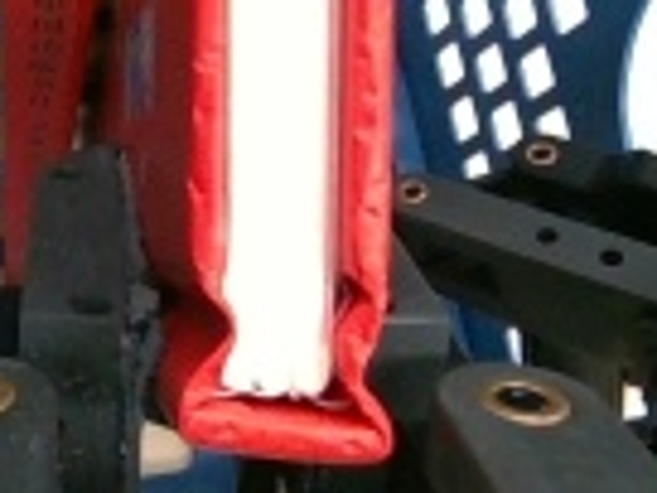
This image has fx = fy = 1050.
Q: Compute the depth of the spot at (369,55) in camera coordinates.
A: approximately 77 mm
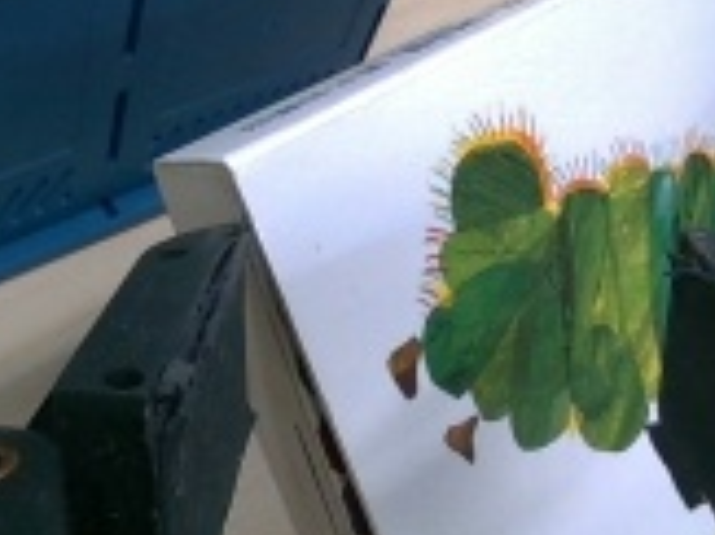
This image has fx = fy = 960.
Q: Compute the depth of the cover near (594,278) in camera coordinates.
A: approximately 138 mm
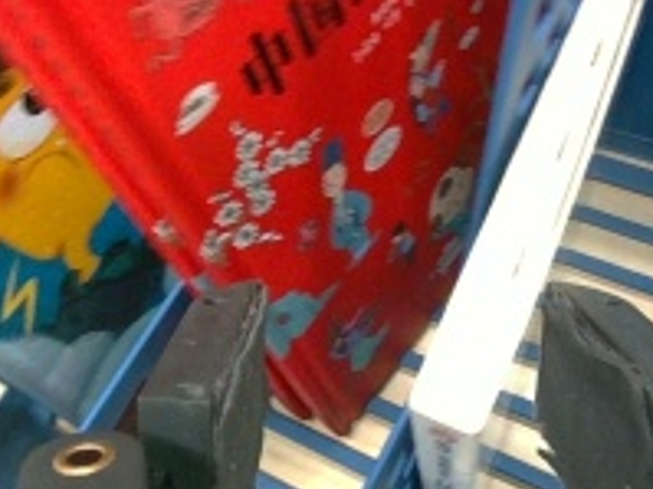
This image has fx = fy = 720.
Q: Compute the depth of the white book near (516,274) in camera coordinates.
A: approximately 161 mm
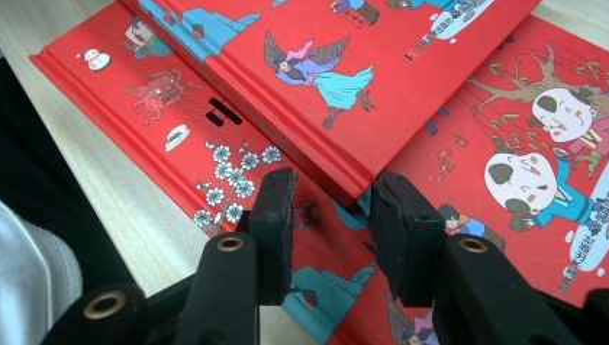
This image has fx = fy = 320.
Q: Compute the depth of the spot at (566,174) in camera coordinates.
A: approximately 119 mm
